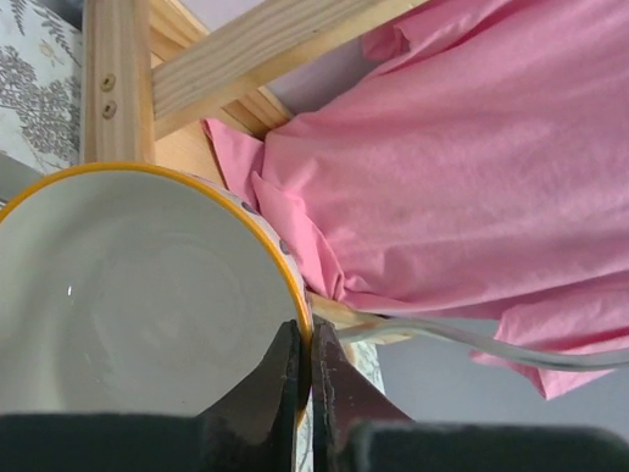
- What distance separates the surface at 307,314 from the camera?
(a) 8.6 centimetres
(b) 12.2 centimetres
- b
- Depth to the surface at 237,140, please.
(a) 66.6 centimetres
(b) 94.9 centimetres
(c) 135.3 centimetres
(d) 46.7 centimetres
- d
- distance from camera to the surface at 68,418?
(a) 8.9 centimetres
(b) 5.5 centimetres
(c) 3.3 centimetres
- c
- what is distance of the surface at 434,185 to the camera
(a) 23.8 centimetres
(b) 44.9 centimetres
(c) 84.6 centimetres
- b
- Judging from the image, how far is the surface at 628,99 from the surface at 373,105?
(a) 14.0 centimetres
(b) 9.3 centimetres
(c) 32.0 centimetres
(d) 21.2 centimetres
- d
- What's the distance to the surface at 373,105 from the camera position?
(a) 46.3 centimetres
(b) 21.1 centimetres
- a
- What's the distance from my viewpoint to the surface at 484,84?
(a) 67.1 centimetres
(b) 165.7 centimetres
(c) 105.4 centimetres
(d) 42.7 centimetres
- d
